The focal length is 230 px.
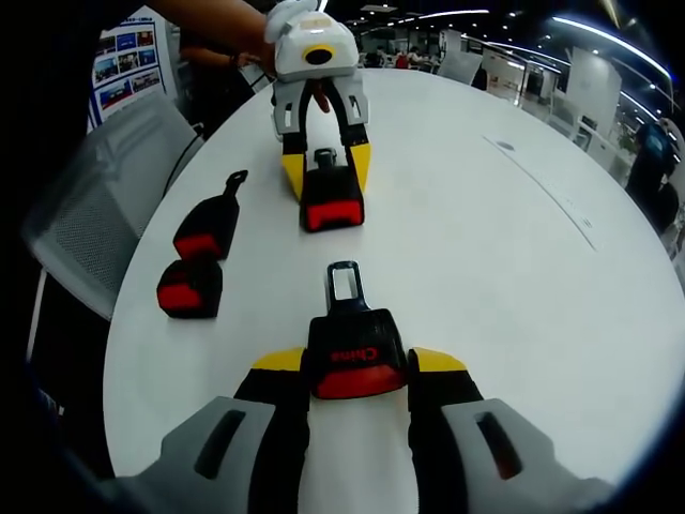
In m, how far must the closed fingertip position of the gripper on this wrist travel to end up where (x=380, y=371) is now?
0.032

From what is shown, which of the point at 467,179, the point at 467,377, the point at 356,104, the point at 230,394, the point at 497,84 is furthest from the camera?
the point at 497,84

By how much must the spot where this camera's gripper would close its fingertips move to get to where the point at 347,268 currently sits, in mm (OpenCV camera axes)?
(-5, -51, 27)

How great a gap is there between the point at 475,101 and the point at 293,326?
904 millimetres

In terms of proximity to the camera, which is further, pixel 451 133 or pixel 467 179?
pixel 451 133

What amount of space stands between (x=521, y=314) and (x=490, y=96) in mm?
1142

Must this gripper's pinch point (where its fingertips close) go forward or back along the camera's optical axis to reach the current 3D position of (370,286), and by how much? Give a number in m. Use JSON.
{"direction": "forward", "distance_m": 0.029}

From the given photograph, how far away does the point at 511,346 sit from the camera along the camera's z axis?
11.5 centimetres

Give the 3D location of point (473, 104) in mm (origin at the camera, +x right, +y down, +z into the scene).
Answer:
(414, -490, 550)

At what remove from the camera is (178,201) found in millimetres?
247

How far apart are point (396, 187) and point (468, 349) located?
6.70 inches

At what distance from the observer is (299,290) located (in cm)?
15.5

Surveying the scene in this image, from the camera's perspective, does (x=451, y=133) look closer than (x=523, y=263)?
No

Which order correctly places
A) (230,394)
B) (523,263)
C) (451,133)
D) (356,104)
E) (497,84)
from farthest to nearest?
(497,84), (451,133), (356,104), (523,263), (230,394)

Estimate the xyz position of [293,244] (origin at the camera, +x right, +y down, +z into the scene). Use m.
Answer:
(-0.046, -0.006, 0.183)

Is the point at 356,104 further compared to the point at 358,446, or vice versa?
the point at 356,104

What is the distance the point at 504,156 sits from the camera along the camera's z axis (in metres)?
0.292

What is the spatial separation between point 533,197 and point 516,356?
22.2cm

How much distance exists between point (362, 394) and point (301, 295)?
0.266 feet

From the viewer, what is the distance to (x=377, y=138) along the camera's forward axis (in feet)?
1.035

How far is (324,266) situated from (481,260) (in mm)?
126

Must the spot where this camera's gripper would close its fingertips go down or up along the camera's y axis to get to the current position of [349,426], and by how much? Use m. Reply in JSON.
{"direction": "down", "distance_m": 0.034}

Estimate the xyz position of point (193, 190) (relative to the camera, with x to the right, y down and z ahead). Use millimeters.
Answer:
(-225, -89, 261)

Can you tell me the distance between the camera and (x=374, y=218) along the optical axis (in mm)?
198

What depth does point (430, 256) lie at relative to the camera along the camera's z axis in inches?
6.61

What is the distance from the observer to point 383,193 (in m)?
0.221

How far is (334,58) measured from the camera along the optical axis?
15.6cm
